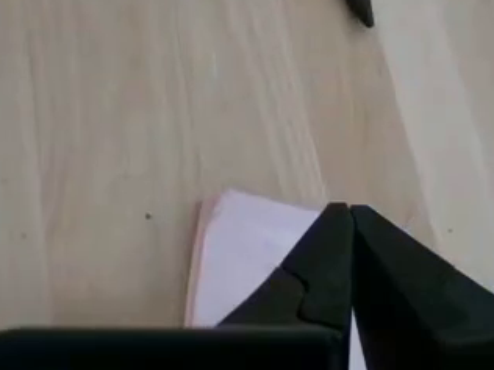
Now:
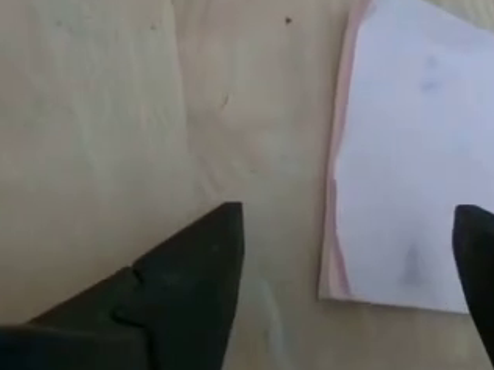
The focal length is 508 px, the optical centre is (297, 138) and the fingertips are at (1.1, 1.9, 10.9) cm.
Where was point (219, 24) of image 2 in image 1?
[86, 225]
